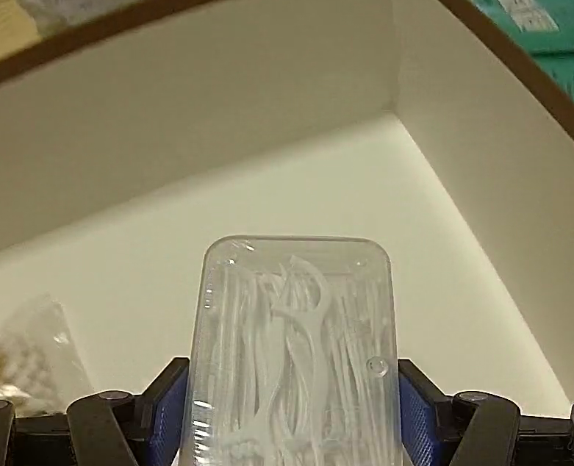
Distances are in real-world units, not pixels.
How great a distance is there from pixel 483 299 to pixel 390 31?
0.143 meters

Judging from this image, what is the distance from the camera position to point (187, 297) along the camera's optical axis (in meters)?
0.269

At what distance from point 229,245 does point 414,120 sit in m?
0.176

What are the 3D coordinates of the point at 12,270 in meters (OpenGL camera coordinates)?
(-0.164, -0.022, -0.298)

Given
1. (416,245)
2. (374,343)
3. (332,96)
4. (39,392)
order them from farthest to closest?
1. (332,96)
2. (416,245)
3. (39,392)
4. (374,343)

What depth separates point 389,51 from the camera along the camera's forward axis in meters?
0.278

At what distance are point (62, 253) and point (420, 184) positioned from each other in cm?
20.6

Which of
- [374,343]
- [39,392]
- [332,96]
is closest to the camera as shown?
[374,343]

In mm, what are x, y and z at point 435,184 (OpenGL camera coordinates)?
(79, 26, -284)

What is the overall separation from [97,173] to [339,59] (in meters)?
0.143

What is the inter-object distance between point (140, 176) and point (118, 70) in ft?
0.234

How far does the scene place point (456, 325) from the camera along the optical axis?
239mm

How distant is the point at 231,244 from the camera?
0.493 feet

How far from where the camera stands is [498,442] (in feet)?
0.261

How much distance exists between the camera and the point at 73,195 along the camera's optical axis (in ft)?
0.961

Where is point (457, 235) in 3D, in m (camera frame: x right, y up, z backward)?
(0.085, -0.001, -0.266)

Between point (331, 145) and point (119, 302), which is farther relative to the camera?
point (331, 145)

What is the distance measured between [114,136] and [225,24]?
0.270 feet

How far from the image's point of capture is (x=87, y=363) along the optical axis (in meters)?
0.255

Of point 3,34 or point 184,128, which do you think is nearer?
point 184,128

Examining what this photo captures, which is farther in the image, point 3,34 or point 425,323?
point 3,34

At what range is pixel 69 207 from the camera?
29.8 cm

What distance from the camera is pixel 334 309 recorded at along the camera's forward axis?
0.449 ft
